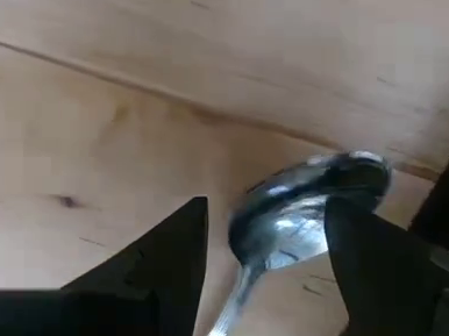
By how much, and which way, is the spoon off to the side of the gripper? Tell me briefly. 0.4 centimetres right.
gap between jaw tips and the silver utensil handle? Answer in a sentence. I estimate 3.2 centimetres.
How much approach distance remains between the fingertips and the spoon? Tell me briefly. 0.8 centimetres in the pointing direction.
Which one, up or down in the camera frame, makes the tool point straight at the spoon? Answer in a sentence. Head down to aim at the spoon.
